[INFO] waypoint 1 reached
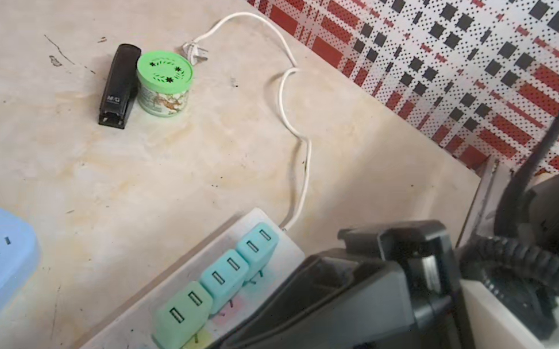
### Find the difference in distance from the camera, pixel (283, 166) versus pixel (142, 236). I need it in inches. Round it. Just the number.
5

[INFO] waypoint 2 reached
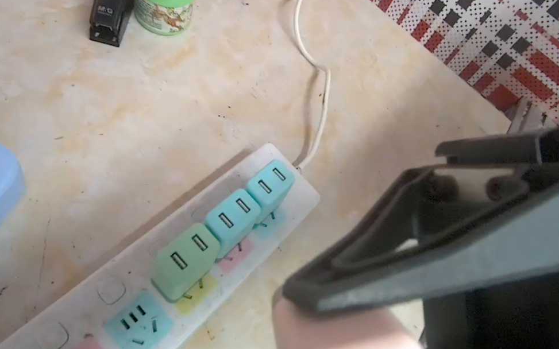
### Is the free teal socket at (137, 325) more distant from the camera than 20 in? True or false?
false

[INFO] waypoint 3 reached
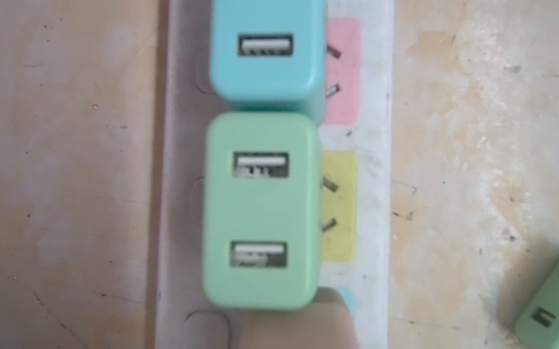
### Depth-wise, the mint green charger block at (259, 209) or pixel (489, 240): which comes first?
mint green charger block at (259, 209)

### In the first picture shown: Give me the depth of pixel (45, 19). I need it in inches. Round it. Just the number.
22

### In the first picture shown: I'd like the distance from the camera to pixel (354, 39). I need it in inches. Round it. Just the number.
29

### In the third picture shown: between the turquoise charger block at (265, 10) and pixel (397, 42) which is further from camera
pixel (397, 42)

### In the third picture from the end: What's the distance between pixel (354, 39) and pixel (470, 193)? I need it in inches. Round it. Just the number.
13

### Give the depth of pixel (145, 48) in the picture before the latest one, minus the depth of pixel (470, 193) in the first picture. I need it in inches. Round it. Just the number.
-7

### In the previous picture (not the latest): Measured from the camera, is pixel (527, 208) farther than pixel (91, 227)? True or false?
false

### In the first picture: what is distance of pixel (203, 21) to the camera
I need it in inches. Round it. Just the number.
26

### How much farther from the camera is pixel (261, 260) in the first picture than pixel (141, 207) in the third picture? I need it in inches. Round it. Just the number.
7

